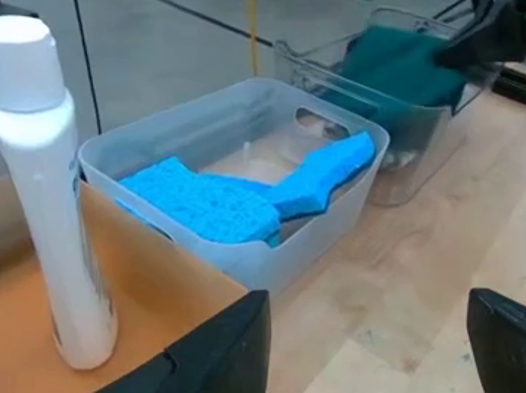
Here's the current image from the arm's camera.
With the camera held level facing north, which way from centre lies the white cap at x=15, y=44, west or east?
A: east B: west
B: west
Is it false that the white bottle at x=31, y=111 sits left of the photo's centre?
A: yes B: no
B: no
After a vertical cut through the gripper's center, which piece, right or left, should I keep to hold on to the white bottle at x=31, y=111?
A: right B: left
B: left
